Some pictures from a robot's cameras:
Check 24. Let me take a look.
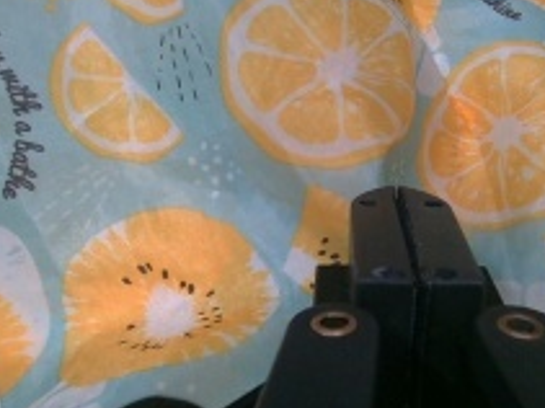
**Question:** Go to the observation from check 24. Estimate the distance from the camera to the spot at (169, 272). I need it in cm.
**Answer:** 11.4 centimeters.

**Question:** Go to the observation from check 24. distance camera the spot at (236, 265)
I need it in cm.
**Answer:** 11.5 centimeters.

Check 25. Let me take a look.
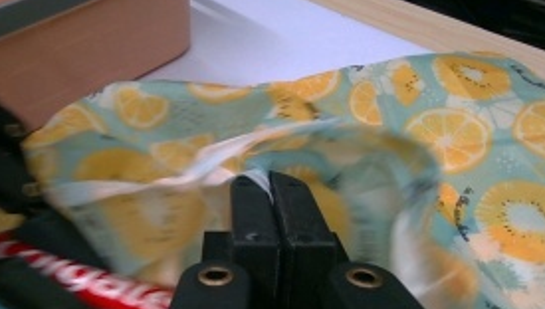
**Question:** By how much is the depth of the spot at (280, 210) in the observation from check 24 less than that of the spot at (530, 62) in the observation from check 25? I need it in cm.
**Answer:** 25.0 centimeters.

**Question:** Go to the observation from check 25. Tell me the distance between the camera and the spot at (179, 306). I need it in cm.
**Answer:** 6.1 centimeters.

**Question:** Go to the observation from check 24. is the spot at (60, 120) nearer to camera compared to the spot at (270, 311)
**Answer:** No.

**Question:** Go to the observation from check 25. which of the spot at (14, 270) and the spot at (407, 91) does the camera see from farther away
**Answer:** The spot at (407, 91).

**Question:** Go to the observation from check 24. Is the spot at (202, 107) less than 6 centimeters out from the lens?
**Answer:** No.

